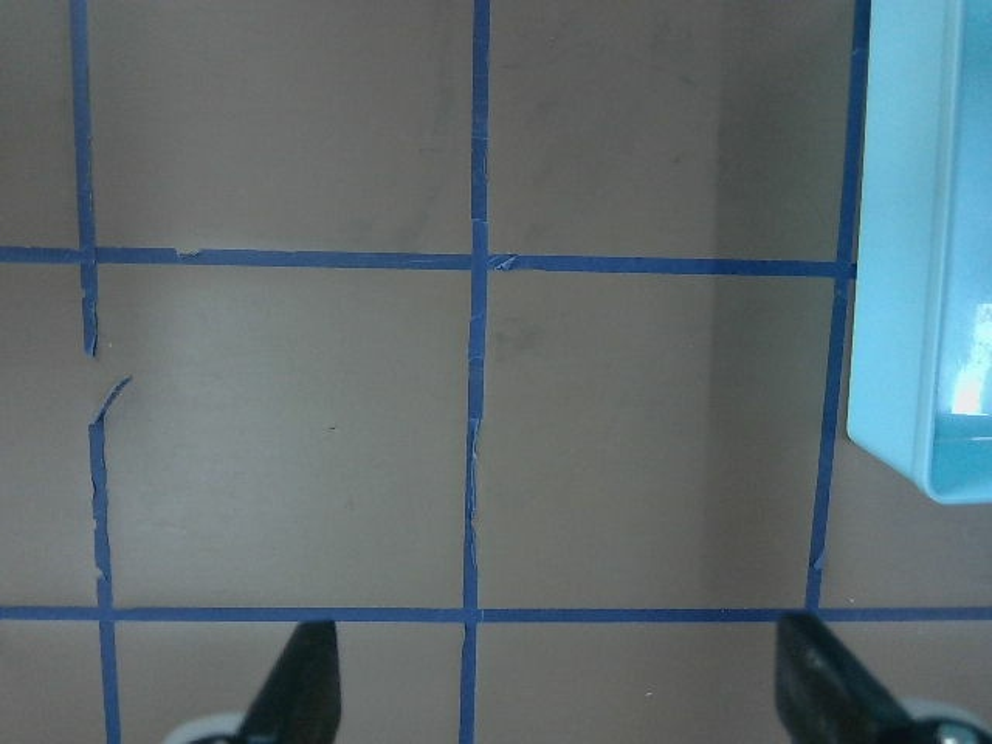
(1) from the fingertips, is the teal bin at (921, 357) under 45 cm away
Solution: Yep
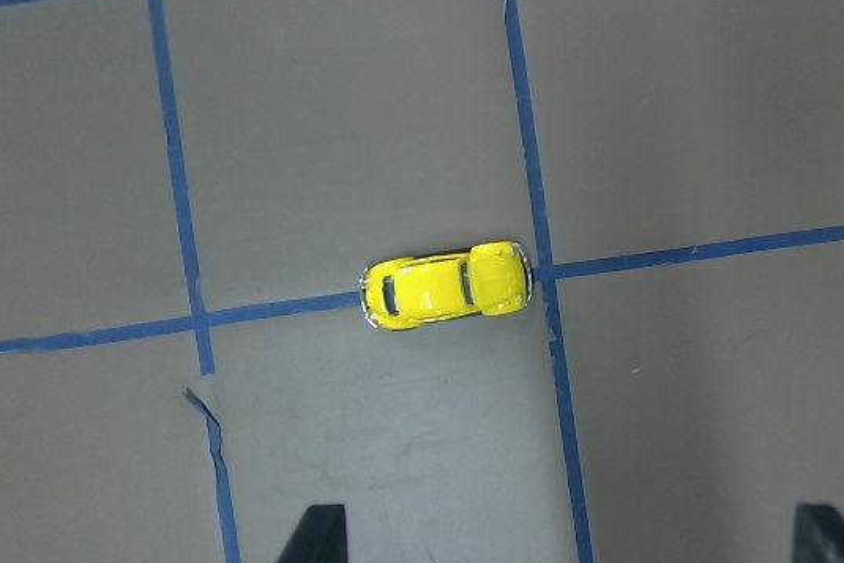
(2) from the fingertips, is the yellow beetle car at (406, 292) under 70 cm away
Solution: Yep
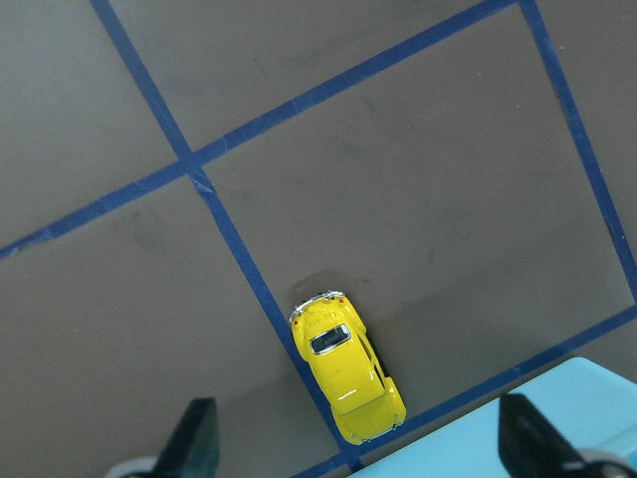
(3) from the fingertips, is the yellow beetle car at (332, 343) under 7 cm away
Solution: Nope
